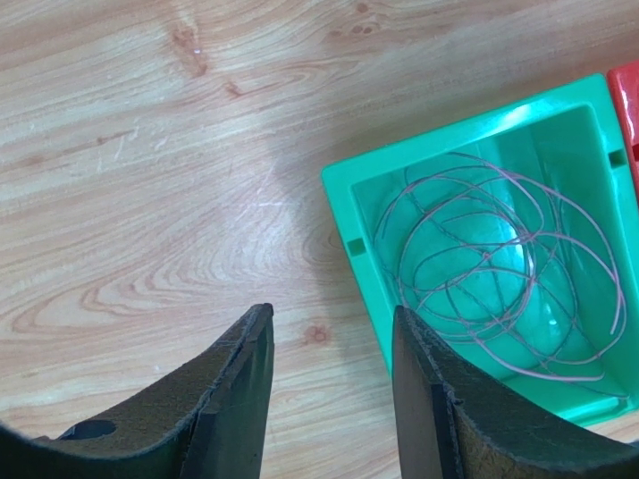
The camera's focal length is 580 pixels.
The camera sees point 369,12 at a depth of 0.30 meters.
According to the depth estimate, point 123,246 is 0.32 meters from the camera.
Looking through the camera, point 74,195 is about 0.32 meters away.
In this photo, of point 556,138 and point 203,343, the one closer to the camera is point 556,138.
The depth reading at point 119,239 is 0.32 meters.
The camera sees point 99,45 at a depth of 0.30 meters.
